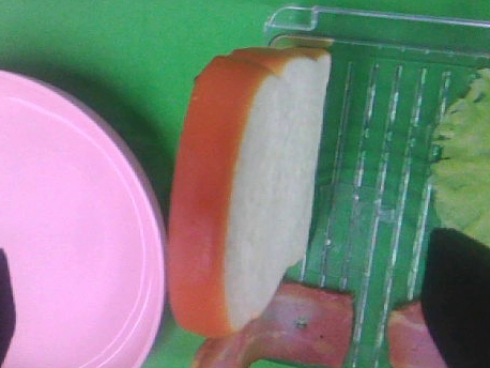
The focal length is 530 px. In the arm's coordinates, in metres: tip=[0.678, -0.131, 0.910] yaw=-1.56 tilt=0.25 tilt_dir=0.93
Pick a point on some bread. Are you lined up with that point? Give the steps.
Bread: at (256, 183)
Where the gripper would land: (228, 225)
Error right in the image ≈ 0.006 m
Error up in the image ≈ 0.007 m
Image right, in the arm's axes = (cos(yaw), sin(yaw)) = (cos(-1.56), sin(-1.56)) = (0.011, -1.000)
Image up, in the arm's axes = (-sin(yaw), cos(yaw)) = (1.000, 0.011)
Move = error right × image right + error up × image up = 0.006 × (0.011, -1.000) + 0.007 × (1.000, 0.011) = (0.007, -0.006) m
New position = tip + move = (0.678, -0.131) + (0.007, -0.006) = (0.685, -0.137) m
Length of the move = √(0.007² + (-0.006)²) = 0.009 m
Lined up (within 0.02 m)? 0.009 < 0.02, so yes
